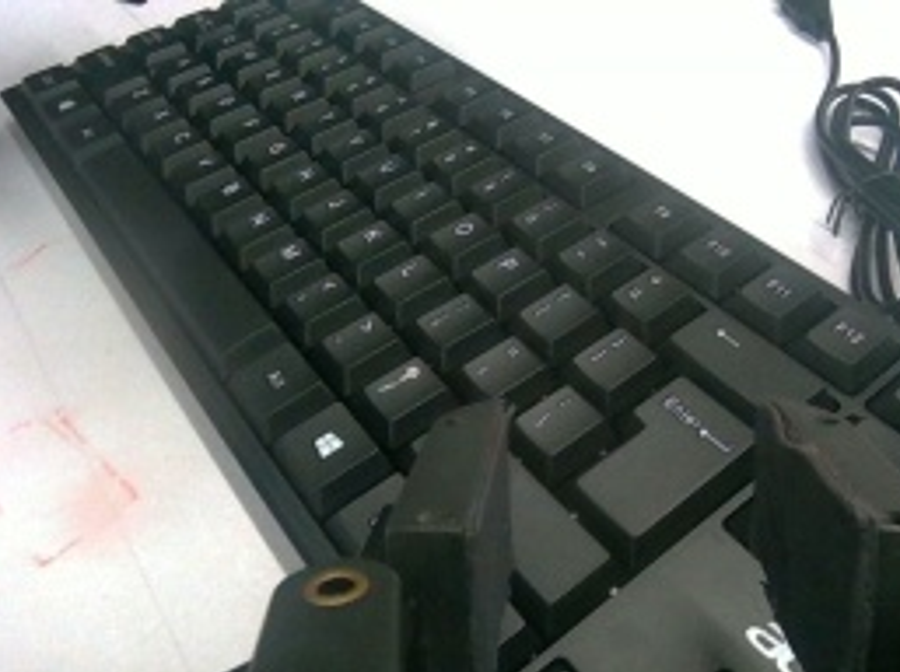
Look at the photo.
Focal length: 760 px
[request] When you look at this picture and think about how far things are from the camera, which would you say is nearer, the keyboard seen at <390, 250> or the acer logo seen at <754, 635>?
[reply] the acer logo
